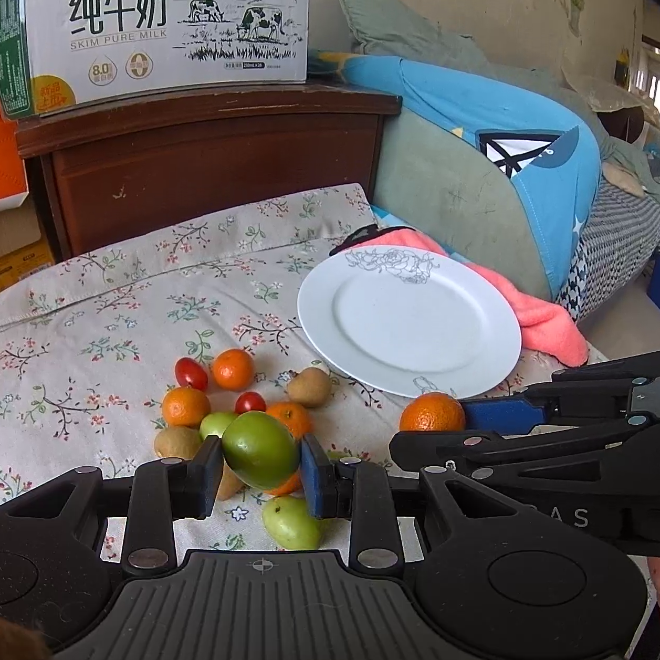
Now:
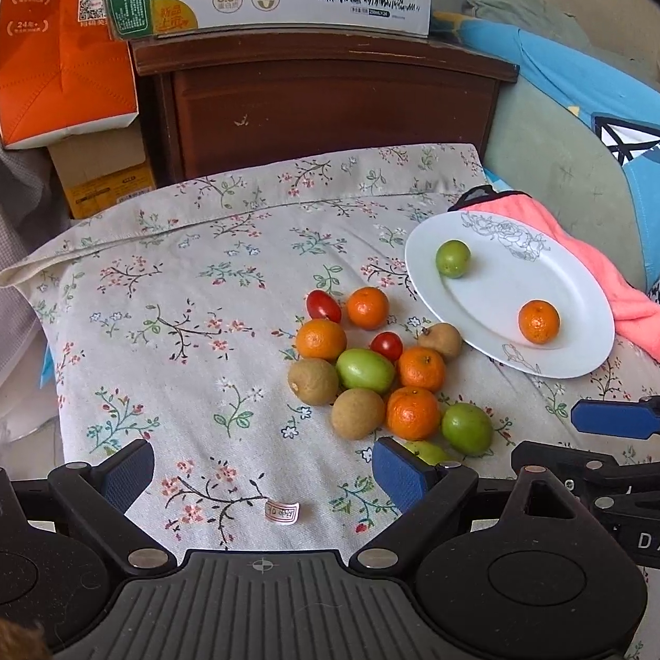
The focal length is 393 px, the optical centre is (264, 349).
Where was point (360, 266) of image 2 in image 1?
[232, 327]
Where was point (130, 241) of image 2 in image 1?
[22, 323]
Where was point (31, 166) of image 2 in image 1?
out of view
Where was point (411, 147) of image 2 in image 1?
[292, 196]
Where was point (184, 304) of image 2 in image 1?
[66, 383]
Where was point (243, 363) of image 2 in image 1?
[118, 435]
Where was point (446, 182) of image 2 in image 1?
[330, 226]
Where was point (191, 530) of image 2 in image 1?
hidden
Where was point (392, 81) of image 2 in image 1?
[267, 134]
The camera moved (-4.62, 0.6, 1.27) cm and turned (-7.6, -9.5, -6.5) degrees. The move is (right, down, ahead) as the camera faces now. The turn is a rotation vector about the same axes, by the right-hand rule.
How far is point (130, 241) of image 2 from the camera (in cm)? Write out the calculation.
Same point in image 1: (22, 323)
Lens distortion: too large to triangulate
Estimated depth: about 34.2 cm
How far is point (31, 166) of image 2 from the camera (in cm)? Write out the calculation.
Same point in image 1: out of view, so can't triangulate
Estimated depth: about 38.6 cm
